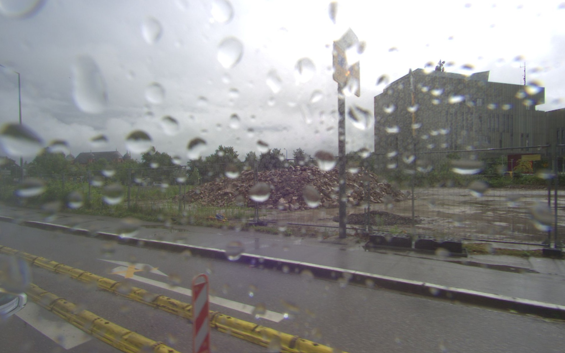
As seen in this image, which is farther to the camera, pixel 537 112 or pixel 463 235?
pixel 537 112

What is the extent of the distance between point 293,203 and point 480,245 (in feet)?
30.5

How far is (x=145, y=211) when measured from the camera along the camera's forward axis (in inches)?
480

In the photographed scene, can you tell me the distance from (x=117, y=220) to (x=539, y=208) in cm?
1869

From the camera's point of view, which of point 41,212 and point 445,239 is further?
point 41,212

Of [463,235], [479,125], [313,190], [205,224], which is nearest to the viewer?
[463,235]

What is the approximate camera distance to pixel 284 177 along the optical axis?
1703cm

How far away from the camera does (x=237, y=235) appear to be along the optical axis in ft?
26.7

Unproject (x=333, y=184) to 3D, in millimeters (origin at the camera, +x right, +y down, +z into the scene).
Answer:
(3001, 474, 17081)

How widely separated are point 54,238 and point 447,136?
73.8 meters

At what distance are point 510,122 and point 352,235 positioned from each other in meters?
84.9

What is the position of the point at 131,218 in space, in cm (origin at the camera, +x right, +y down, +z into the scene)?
(-616, 167, 1180)

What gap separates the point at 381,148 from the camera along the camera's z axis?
7853 centimetres

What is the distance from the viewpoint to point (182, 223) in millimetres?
10216

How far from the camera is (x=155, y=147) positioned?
74.0m

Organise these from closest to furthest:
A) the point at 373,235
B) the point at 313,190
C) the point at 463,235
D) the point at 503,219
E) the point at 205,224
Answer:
the point at 373,235 < the point at 463,235 < the point at 205,224 < the point at 503,219 < the point at 313,190

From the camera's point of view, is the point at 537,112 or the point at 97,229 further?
the point at 537,112

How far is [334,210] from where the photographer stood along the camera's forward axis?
46.9 feet

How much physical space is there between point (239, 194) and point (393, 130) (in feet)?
215

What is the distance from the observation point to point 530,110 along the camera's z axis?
73.2 m

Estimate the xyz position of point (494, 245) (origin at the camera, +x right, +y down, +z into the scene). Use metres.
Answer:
(4.69, 1.47, 6.38)

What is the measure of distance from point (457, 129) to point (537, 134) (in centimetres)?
2508

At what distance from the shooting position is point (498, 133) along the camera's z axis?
7034 cm
